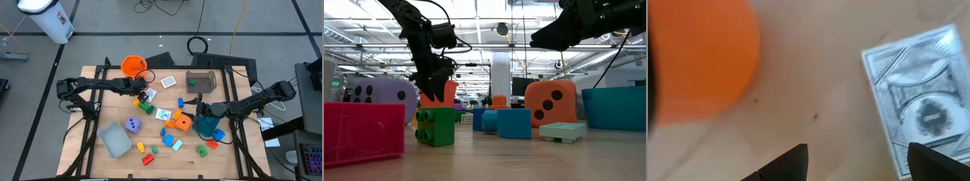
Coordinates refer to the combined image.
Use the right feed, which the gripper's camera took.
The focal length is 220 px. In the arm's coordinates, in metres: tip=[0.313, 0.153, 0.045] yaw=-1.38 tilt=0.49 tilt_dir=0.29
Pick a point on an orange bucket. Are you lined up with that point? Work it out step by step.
Orange bucket: at (684, 53)
Going straight down, the gripper lands at: (854, 147)
Error right in the picture ≈ -0.078 m
Error up in the picture ≈ 0.044 m
Picture right, in the arm's axes = (cos(yaw), sin(yaw)) = (cos(-1.38), sin(-1.38)) = (0.190, -0.982)
Picture up, in the arm's axes = (-sin(yaw), cos(yaw)) = (0.982, 0.190)
Move = error right × picture right + error up × picture up = -0.078 × (0.190, -0.982) + 0.044 × (0.982, 0.190) = (0.028, 0.085) m
Target = tip + move = (0.313, 0.153) + (0.028, 0.085) = (0.341, 0.238) m
Distance to move = √(0.028² + 0.085²) = 0.089 m
Lined up (within 0.02 m)? 0.089 ≥ 0.02, so no
